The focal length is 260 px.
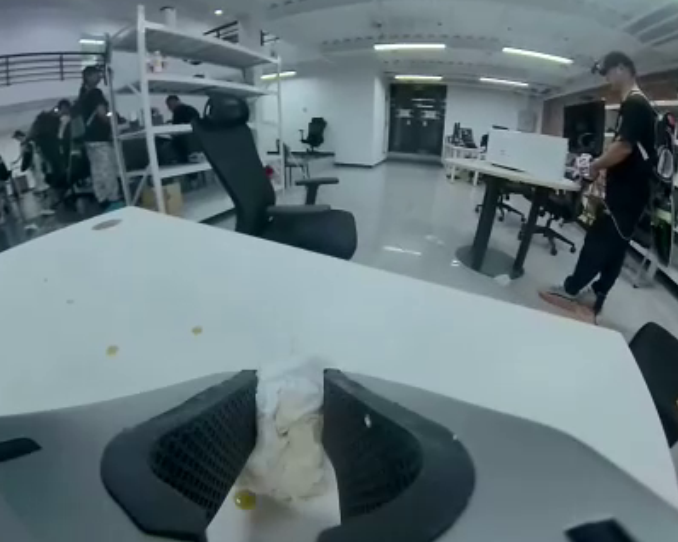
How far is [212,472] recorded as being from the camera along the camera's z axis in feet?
0.228

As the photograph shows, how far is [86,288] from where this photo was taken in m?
0.189

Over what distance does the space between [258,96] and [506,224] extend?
11.664 ft

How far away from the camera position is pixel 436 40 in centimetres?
379.6

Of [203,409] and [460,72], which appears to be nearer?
[203,409]

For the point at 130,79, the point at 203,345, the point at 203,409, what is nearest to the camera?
the point at 203,409

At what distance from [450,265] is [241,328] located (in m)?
2.079

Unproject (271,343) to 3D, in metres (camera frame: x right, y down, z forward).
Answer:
(-0.045, 0.050, 0.171)

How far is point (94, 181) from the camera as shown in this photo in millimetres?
1864

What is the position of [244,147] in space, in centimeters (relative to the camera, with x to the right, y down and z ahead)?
(-45.7, -62.1, 114.2)

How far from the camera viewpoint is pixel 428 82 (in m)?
5.361

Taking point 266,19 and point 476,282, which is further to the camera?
point 266,19

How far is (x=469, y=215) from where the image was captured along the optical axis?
3.166 meters

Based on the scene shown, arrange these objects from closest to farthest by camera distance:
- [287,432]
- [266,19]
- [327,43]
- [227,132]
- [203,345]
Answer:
[287,432], [203,345], [227,132], [266,19], [327,43]

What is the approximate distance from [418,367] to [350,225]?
1133mm

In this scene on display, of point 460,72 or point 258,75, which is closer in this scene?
point 258,75

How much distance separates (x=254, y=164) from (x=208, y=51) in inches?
80.04

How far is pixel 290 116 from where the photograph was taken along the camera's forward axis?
5850 mm

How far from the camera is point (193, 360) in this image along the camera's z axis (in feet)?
0.483

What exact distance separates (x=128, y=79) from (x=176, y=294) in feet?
8.340

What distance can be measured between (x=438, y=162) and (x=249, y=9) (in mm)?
5293

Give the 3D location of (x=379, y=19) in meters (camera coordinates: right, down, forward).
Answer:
(0.868, -4.078, 3.213)

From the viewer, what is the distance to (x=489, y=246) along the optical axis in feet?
7.752
